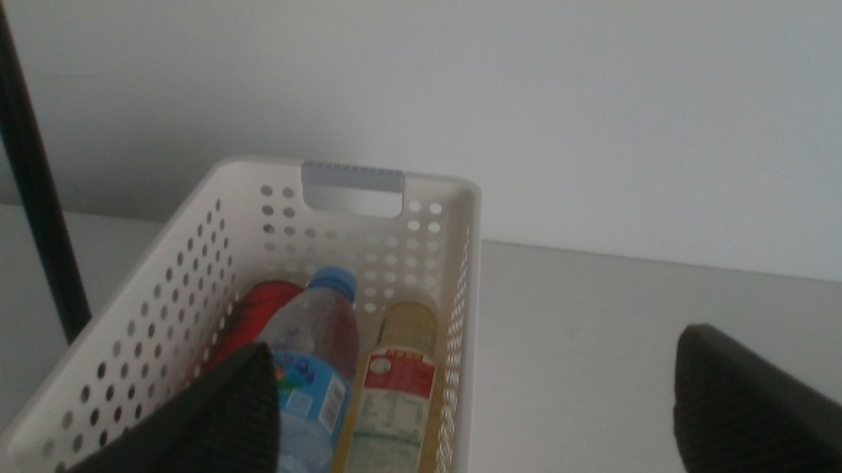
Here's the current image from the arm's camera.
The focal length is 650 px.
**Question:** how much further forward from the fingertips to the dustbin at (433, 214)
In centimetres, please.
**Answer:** Approx. 34.2 centimetres.

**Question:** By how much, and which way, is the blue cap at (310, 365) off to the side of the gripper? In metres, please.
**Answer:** 0.086 metres to the left.

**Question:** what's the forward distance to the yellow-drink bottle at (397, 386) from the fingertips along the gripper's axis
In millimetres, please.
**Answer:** Approx. 231 millimetres.

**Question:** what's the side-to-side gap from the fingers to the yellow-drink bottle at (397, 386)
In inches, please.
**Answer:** 1.7 inches to the left.

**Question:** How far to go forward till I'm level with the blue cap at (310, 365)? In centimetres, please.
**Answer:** Approx. 20.4 centimetres.

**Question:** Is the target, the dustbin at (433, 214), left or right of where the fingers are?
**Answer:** Left.

